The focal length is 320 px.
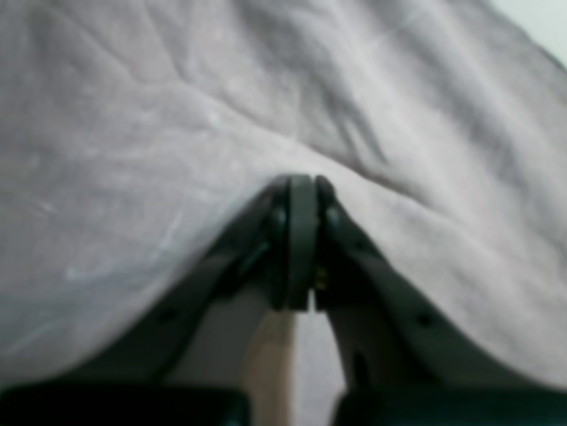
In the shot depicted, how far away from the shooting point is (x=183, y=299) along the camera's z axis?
6.8 centimetres

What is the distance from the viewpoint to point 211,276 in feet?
0.247

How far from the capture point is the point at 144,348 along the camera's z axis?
56 millimetres

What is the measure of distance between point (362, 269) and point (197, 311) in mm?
38

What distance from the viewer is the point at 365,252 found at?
83 mm

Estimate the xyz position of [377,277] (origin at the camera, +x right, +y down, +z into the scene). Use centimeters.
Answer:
(2.2, 1.5, 7.3)

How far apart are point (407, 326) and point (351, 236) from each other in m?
0.033

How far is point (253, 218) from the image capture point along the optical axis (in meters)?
0.097

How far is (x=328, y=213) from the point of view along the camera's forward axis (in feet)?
0.312

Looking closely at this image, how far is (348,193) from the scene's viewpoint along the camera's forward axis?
131 mm

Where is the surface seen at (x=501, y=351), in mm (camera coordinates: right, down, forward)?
(101, 64, 144)

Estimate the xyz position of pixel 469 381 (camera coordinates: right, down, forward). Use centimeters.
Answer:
(2.9, 2.7, 4.9)

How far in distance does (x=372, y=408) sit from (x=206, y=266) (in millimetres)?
51

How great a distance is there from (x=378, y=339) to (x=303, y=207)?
0.044 meters

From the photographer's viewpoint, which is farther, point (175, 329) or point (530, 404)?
point (175, 329)

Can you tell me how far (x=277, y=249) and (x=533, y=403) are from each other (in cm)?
6.8

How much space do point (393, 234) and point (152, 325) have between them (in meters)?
0.102

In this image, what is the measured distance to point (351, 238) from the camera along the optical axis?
0.088m

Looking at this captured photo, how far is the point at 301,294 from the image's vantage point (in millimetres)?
100
